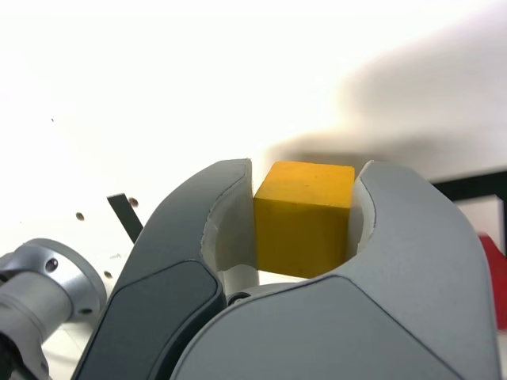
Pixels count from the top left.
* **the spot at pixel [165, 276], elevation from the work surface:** 0.140 m
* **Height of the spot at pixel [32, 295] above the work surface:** 0.044 m
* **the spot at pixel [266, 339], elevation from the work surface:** 0.153 m
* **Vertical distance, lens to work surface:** 0.188 m
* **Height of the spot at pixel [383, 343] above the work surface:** 0.150 m
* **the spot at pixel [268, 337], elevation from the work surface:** 0.152 m
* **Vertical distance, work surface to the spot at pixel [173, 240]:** 0.129 m
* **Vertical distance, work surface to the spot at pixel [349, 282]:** 0.138 m
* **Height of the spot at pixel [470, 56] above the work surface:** 0.000 m
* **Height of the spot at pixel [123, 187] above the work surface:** 0.000 m
